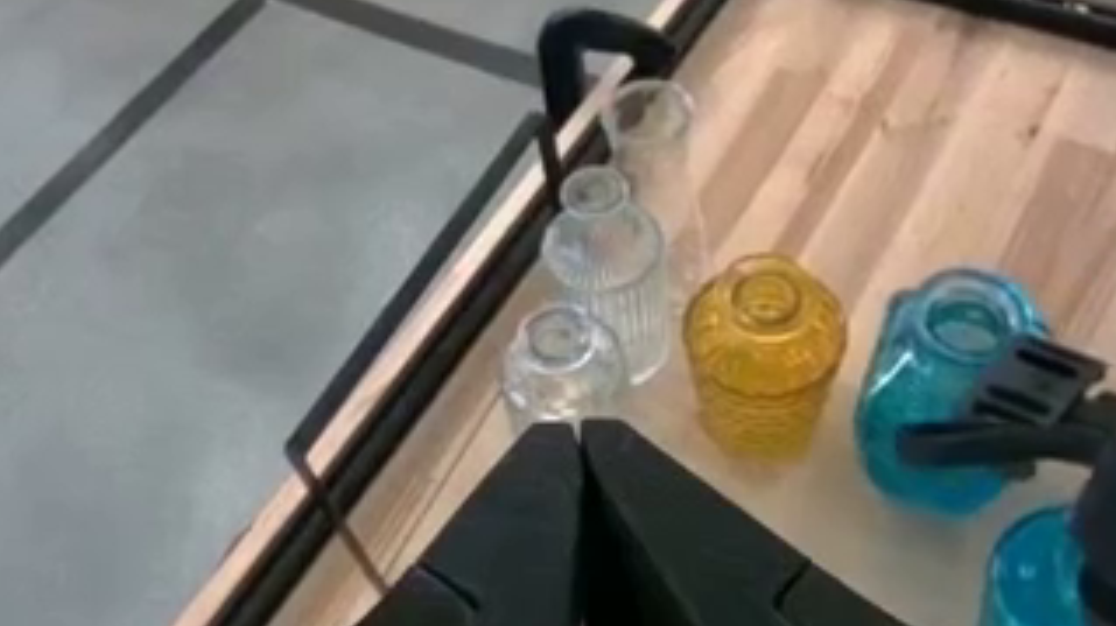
<question>How much jaw opening does the amber vase require (inches)? Just the number.</question>
<answer>2.6</answer>
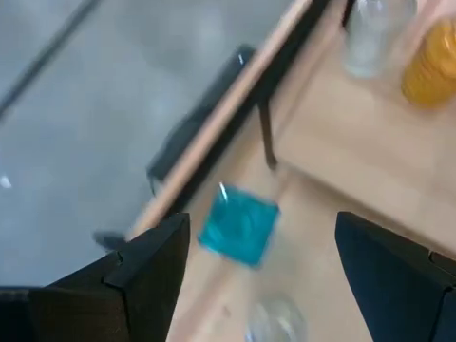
<question>How much jaw opening does the teal vase require (inches)? Just the number.</question>
<answer>2.6</answer>
